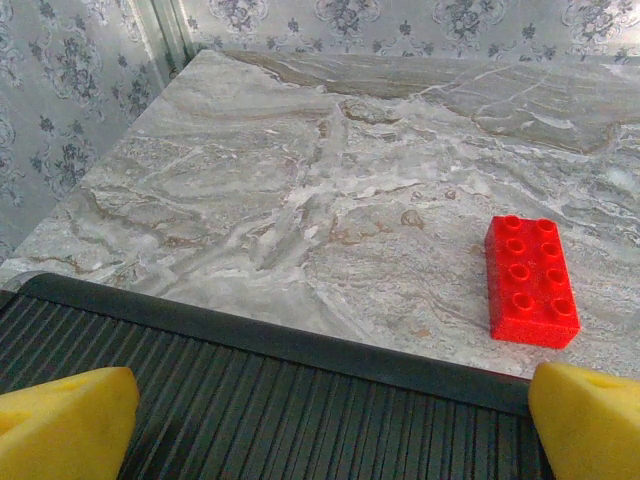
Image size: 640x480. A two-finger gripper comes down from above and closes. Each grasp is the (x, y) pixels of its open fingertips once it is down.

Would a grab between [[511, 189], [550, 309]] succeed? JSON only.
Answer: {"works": false, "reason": "finger_hits_object"}

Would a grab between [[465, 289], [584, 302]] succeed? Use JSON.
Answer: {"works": true}

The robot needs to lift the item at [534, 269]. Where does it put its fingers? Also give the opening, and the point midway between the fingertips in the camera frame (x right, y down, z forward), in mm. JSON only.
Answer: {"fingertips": [[466, 277], [580, 291]], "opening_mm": 55, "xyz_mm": [99, 22, 196]}

